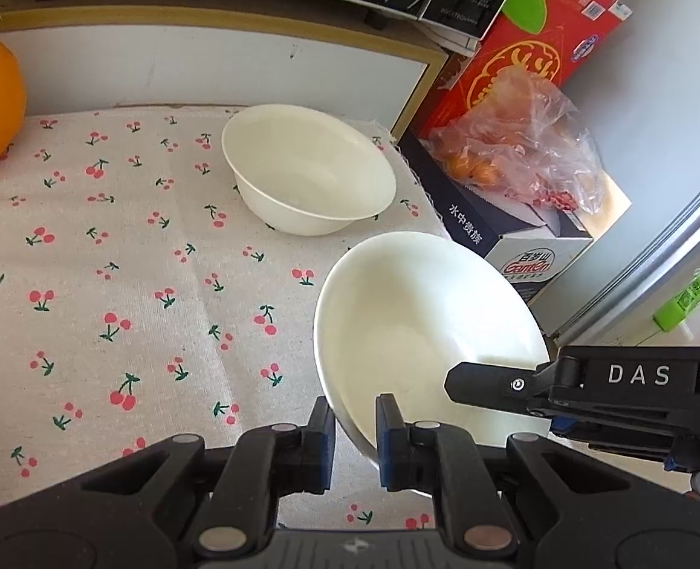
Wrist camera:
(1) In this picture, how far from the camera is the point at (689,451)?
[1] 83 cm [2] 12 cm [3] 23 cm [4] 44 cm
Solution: 2
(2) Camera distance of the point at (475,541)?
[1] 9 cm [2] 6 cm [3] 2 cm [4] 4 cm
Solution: 2
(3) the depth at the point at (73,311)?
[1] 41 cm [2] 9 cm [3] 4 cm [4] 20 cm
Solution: 4
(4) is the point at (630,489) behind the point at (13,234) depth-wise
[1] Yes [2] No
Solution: 2
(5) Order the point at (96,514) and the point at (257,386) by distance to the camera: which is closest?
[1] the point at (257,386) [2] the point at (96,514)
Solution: 2
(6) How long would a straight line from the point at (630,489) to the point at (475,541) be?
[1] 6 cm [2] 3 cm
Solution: 2
